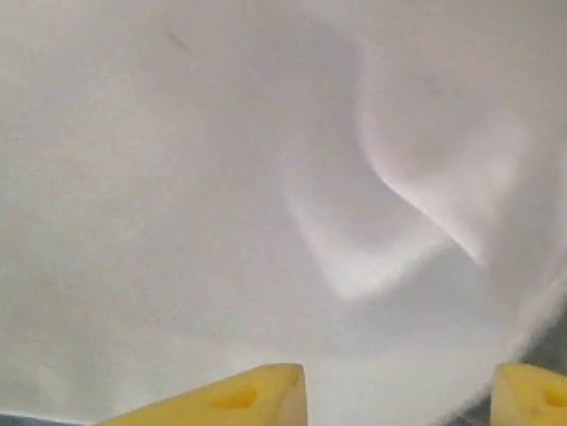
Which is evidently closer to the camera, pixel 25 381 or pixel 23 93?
pixel 25 381

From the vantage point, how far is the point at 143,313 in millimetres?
186

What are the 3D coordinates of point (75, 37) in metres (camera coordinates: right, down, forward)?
(-0.066, -0.057, 0.227)

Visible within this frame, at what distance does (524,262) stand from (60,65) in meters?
0.165

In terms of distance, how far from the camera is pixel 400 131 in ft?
0.489

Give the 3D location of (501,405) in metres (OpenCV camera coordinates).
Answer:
(0.027, 0.024, 0.085)

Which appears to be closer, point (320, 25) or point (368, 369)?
point (368, 369)

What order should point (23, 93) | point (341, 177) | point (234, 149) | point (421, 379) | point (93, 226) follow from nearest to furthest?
point (421, 379), point (341, 177), point (234, 149), point (93, 226), point (23, 93)

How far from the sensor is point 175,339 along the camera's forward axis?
0.584 ft

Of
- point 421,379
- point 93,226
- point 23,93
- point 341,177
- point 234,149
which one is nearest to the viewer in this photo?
point 421,379

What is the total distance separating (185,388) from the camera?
0.173m

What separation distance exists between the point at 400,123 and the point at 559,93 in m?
0.036

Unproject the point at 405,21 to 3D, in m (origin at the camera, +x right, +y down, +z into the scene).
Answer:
(0.028, -0.045, 0.154)

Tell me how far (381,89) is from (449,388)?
0.219 ft

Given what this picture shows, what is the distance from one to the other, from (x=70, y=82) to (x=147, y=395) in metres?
0.102

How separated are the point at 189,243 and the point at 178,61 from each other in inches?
2.08

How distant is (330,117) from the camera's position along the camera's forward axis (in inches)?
6.36

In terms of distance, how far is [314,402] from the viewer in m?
0.150

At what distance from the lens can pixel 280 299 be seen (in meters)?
0.161

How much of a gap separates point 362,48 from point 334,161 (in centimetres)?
2.8

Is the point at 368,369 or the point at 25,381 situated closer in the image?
the point at 368,369

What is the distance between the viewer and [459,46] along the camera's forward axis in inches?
5.67

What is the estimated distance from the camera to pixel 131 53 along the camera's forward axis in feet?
0.689
